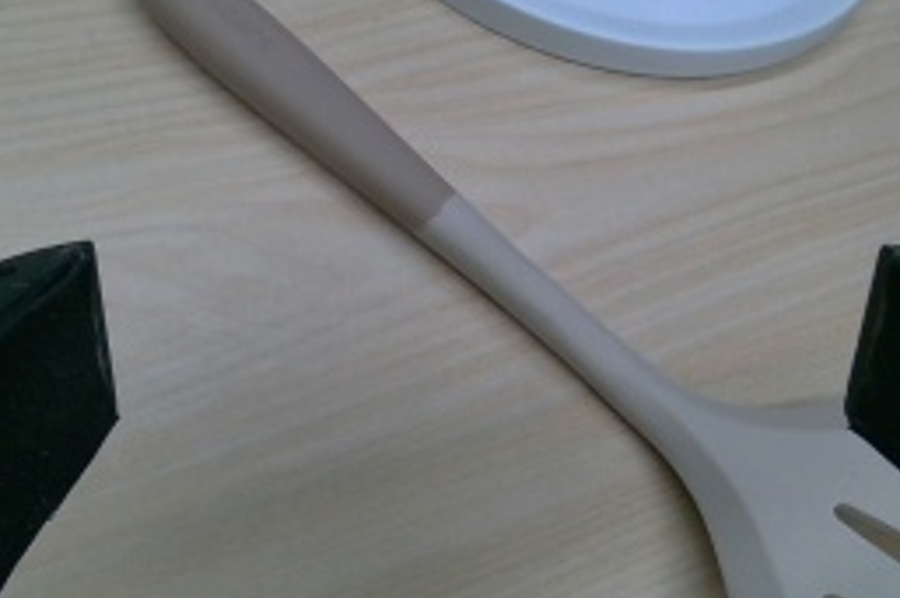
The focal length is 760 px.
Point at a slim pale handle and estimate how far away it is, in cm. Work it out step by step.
Location: (208, 15)
Edges: (259, 109), (308, 50)
Size in the image = √((308 − 259)² + (109 − 50)²) = 77 px
Real size ≈ 2.1 cm
Depth = focal length × real size / size in the image = 760 × 2.1 / 77 = 20.7 cm
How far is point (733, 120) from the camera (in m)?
0.24
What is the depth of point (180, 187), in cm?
19.6
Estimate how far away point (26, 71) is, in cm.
20.4
